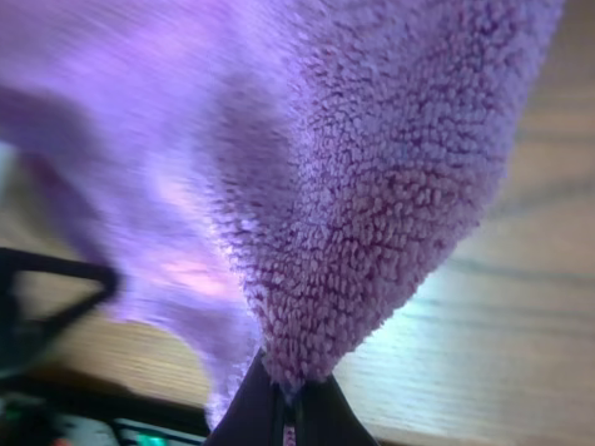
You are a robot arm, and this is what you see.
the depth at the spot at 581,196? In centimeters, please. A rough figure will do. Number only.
17
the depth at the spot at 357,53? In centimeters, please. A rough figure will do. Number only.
15
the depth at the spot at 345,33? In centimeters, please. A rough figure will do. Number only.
15
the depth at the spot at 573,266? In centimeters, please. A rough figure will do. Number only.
19
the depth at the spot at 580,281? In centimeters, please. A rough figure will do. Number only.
19
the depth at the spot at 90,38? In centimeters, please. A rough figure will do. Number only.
19
